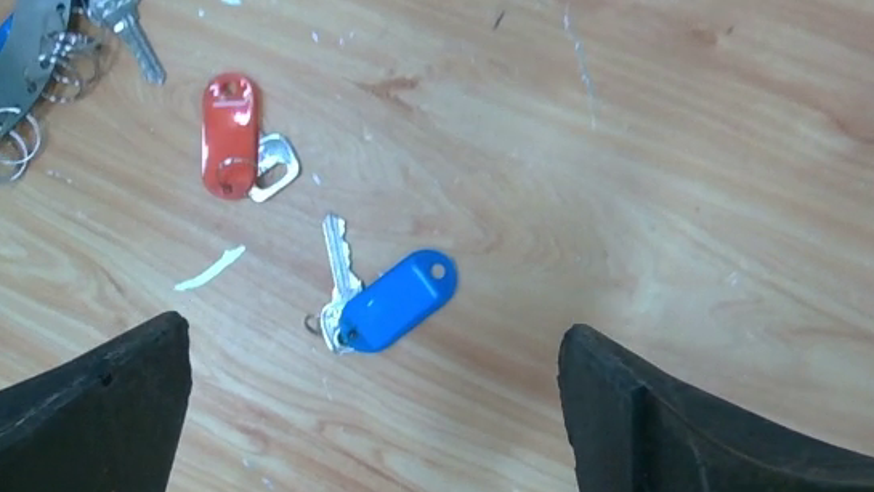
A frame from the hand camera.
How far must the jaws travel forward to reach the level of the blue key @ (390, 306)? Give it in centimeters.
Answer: 6.3 centimeters
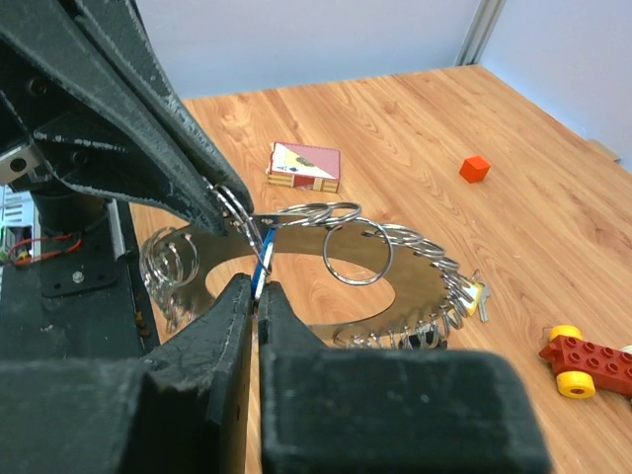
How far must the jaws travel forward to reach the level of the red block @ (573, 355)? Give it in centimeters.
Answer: 7.6 centimeters
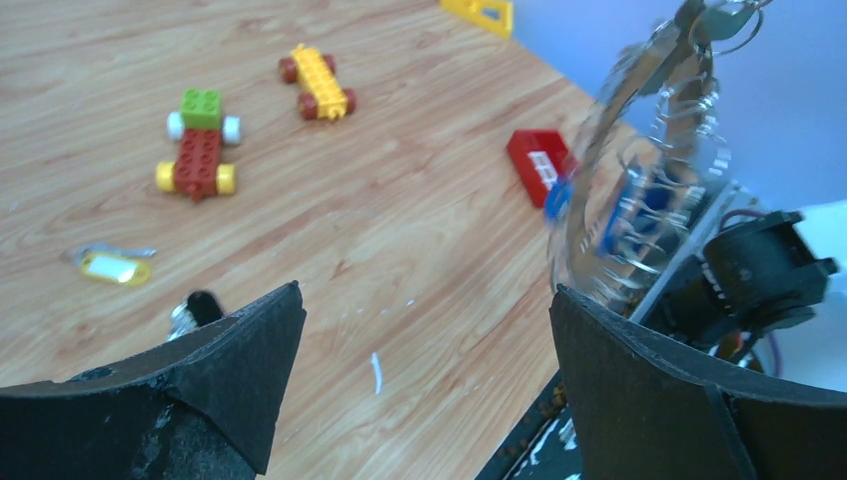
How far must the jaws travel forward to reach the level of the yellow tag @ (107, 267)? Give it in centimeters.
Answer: 11.6 centimeters
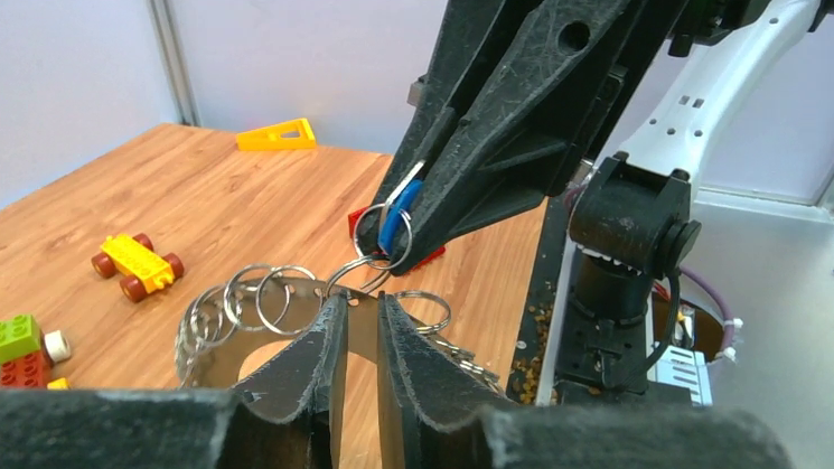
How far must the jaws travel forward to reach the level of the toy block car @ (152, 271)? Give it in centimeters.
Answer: 21.2 centimeters
